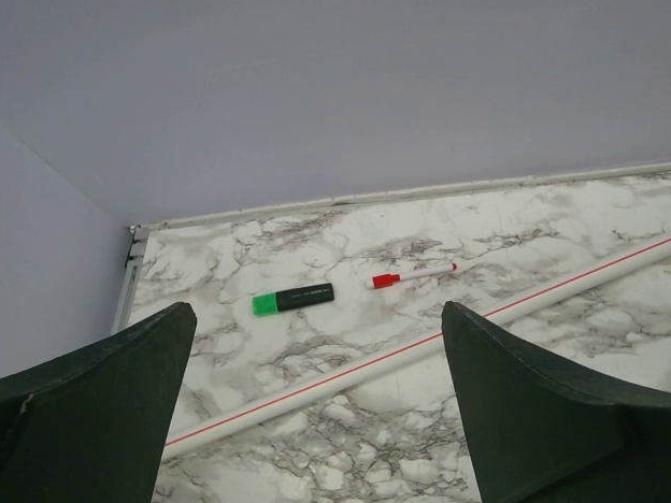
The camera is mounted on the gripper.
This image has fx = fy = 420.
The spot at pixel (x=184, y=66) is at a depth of 432 mm.
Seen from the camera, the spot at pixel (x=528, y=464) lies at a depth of 83 mm.
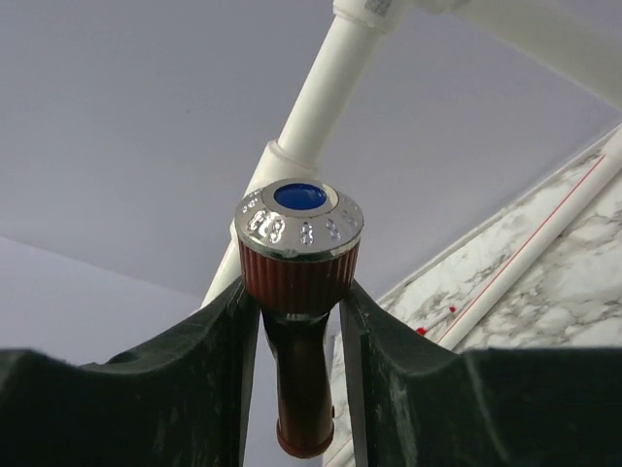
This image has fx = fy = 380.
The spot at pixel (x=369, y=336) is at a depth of 87 mm.
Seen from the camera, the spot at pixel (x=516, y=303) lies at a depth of 508 mm.
